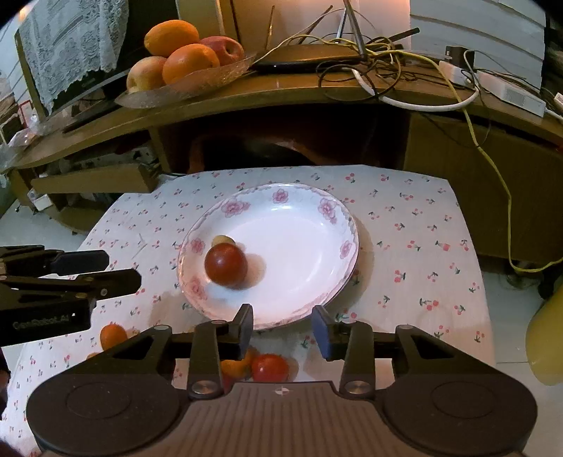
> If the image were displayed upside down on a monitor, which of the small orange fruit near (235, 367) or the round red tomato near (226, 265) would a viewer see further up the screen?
the small orange fruit
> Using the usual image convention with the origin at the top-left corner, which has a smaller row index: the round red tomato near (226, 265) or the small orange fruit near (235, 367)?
the round red tomato
